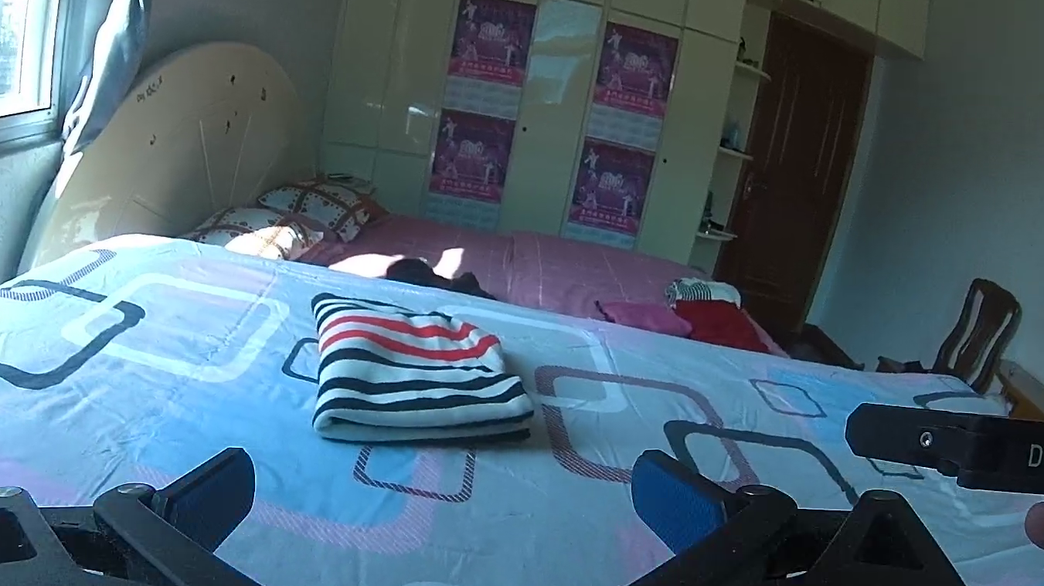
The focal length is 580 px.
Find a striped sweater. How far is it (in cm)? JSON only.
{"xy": [415, 373], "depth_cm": 60.8}
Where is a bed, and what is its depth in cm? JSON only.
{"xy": [59, 400], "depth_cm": 49.0}
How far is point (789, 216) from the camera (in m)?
3.290
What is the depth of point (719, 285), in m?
1.936
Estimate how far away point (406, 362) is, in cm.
62.9
